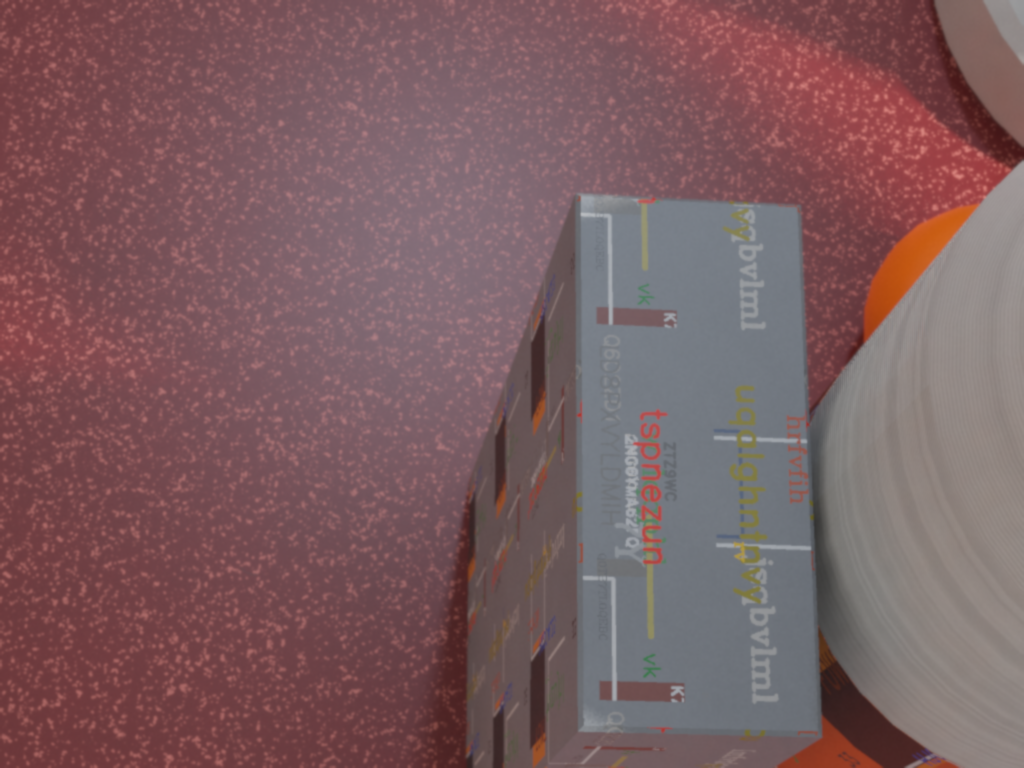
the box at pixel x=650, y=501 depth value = 34.2 cm.
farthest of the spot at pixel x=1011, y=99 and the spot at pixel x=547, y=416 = The spot at pixel x=1011, y=99.
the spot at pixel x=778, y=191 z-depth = 55.8 cm.
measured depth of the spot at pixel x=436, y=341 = 53.4 cm.
